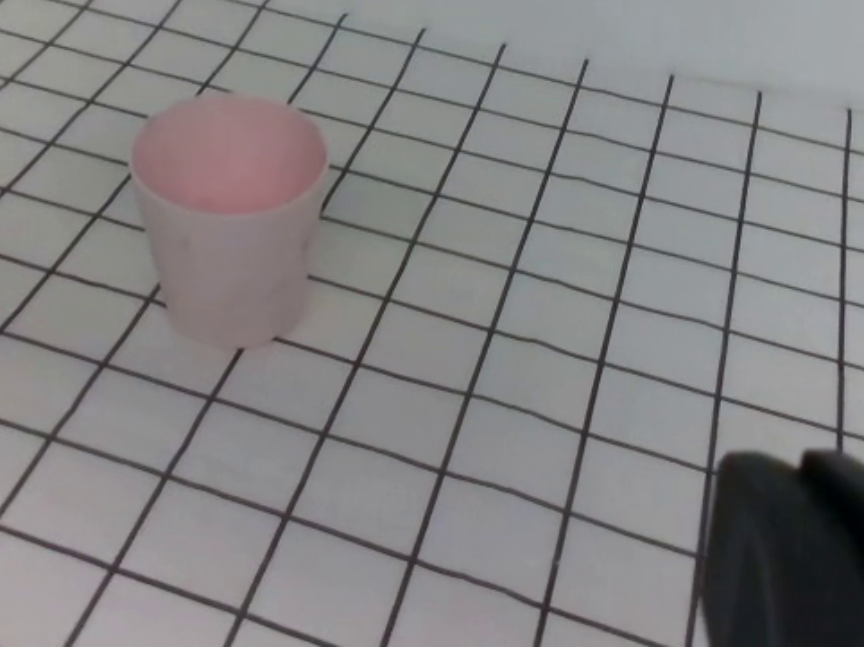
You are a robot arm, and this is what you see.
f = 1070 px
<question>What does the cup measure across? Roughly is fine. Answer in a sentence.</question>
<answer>The cup is roughly 0.07 metres across.</answer>
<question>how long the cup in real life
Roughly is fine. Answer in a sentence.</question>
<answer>Judging from the image, the cup is about 0.10 metres long.</answer>
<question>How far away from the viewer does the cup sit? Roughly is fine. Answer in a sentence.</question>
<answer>In camera coordinates, the cup has a depth of 0.45 metres.</answer>
